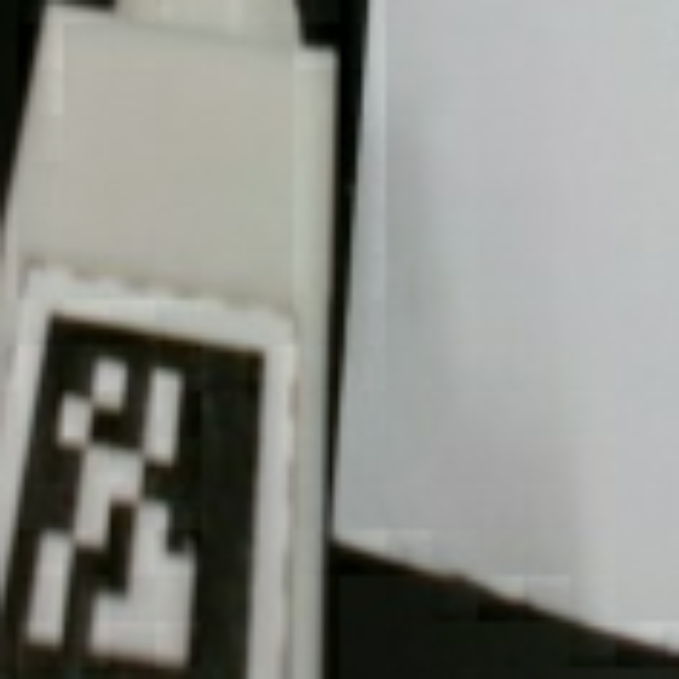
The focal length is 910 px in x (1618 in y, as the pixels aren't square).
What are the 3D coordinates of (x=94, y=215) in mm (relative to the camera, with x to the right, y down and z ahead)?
(-23, -7, 84)

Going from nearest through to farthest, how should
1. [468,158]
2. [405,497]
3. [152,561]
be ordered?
1. [152,561]
2. [405,497]
3. [468,158]

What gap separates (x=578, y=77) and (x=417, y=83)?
0.025 meters

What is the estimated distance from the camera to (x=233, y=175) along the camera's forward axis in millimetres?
88

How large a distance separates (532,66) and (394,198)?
2.8cm

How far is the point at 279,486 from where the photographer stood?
7.7cm

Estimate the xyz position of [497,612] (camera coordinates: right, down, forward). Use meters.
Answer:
(0.018, 0.018, 0.110)

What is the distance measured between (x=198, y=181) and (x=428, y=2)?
0.218 feet

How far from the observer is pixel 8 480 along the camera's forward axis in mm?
74

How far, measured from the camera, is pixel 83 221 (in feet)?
0.275

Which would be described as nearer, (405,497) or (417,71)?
(405,497)

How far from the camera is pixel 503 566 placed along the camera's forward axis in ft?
0.368

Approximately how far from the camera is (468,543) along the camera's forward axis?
11.2 centimetres

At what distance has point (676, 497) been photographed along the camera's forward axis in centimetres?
11.9

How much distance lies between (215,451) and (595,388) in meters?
0.063

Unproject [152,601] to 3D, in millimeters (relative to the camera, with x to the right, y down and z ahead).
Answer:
(-15, 12, 73)

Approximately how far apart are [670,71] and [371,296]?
0.056m

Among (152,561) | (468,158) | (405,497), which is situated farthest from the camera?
(468,158)

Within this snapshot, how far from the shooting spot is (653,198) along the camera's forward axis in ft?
0.446

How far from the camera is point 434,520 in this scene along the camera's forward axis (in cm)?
11.3

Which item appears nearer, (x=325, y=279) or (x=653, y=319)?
(x=325, y=279)

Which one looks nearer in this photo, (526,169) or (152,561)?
(152,561)
